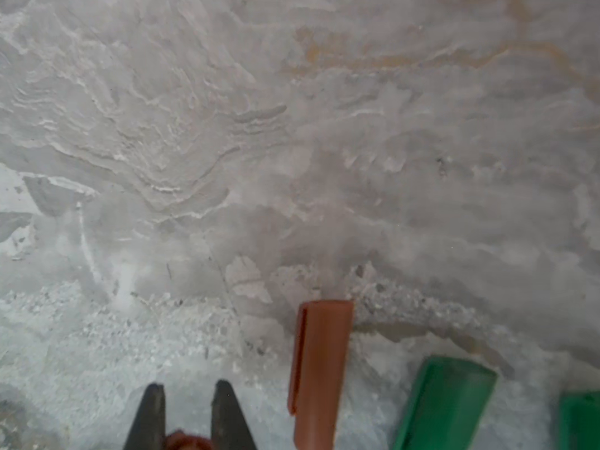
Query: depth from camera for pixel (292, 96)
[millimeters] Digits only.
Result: 124
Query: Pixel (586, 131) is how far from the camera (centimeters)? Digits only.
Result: 11.9
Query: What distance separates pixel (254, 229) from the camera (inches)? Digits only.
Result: 5.0
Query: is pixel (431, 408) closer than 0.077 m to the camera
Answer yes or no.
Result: no
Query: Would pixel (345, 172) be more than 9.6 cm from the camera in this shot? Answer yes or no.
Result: yes
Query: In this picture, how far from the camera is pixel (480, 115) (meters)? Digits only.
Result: 0.121
